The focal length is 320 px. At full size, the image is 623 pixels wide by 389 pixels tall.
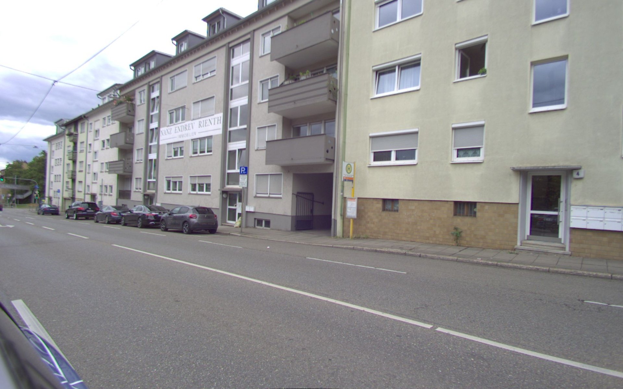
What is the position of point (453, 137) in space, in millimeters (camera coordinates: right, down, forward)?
(5347, -1980, 11832)

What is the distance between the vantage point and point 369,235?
14.0 m

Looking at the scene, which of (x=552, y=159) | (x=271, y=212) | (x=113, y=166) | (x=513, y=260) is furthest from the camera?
(x=113, y=166)

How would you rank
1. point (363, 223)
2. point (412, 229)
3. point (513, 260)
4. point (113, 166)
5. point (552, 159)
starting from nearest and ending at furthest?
1. point (513, 260)
2. point (552, 159)
3. point (412, 229)
4. point (363, 223)
5. point (113, 166)

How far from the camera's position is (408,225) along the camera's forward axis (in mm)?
12827

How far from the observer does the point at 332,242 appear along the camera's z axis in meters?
13.8

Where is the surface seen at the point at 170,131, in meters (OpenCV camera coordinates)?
(-11.41, -5.02, 27.08)

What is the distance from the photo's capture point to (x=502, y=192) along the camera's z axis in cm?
1067

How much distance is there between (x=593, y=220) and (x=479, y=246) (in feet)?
10.2

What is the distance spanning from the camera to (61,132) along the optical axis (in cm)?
5404

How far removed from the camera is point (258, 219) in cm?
1922

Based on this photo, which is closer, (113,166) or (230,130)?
(230,130)

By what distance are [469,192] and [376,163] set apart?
155 inches

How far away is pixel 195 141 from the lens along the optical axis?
961 inches

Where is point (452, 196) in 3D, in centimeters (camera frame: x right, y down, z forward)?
(528, 13, 1171)

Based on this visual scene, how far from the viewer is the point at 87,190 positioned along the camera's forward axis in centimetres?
4231

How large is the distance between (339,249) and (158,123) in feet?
74.9

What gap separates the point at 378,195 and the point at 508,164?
483cm

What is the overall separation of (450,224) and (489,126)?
140 inches

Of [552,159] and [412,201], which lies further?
[412,201]

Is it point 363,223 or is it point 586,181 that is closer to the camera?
point 586,181

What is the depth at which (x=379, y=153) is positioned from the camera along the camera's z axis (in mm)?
14390

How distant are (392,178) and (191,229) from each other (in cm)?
1001
